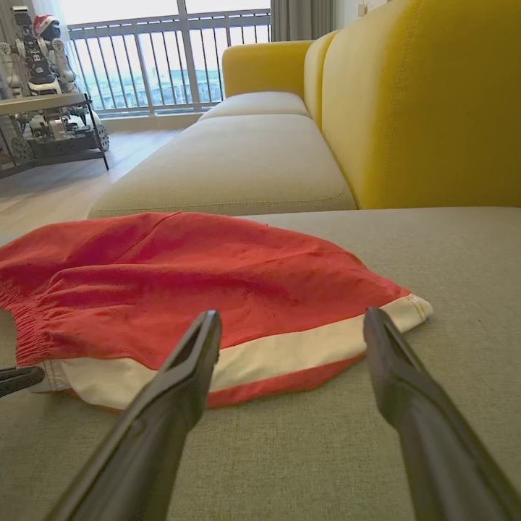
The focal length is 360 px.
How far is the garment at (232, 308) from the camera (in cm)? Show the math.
True size: about 32.9 cm
Edges: (10, 313), (429, 304)
Size in the image = sqrt((429 - 10)^2 + (313 - 304)^2) = 419 px
Distance from the camera = focal length * true size / size in the image = 360 * 32.9 / 419 = 28.3 cm
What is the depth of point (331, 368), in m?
0.251
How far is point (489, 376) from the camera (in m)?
0.250
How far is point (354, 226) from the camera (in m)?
0.462
